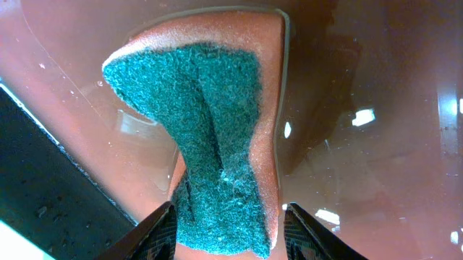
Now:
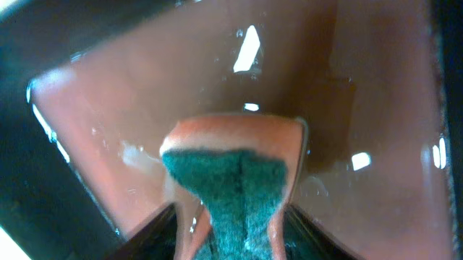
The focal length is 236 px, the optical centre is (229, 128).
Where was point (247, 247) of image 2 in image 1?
[224, 178]
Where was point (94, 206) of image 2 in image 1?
[66, 159]
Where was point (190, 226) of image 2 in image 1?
[168, 172]
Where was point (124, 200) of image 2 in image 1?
[96, 149]
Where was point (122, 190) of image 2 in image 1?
[91, 137]
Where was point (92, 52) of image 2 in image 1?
out of view
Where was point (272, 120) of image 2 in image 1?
[242, 15]
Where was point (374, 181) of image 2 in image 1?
[377, 92]
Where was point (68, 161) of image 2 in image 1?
[25, 110]
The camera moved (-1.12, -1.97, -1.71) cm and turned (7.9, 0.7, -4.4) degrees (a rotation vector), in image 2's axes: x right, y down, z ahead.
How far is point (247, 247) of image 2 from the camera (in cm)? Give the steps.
Same point in image 1: (224, 178)
Lens distortion: small
Without the rotation = (224, 178) rotated by (-7.9, -0.7, 4.4) degrees = (216, 213)
Shift in y = 213 - 247 = -34 px
Pixels from centre = 213 - 128 = 85 px
Depth = (focal length * move down - pixels from centre * move ahead) / shift = (236 * (-1.97) - 85 * (-1.71)) / (-34) = (-464.92 - (-145.35)) / (-34) = -319.57 / (-34) = 9.4 cm
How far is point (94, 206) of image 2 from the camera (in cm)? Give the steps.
Same point in image 1: (66, 159)
Lens distortion: small
Without the rotation = (66, 159) rotated by (-7.9, -0.7, 4.4) degrees = (54, 180)
Shift in x = 54 - 94 = -40 px
Pixels from centre = 54 - 229 = -175 px
Depth = (focal length * move right - pixels from centre * move ahead) / shift = (236 * (-1.12) - (-175) * (-1.71)) / (-40) = (-264.32 - 299.25) / (-40) = -563.57 / (-40) = 14.1 cm
